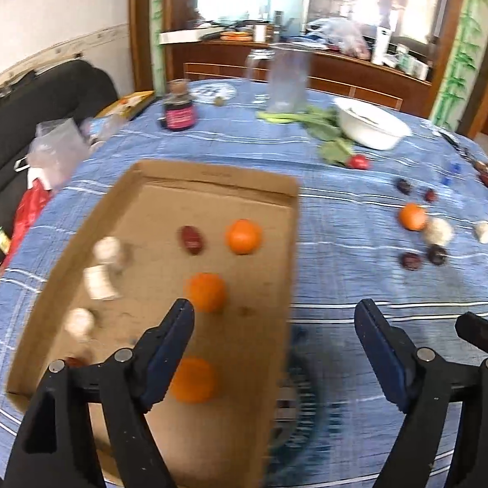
<question>The orange seen at (245, 235): how wide? Tell me briefly.</question>
<answer>roughly 3.2 cm</answer>
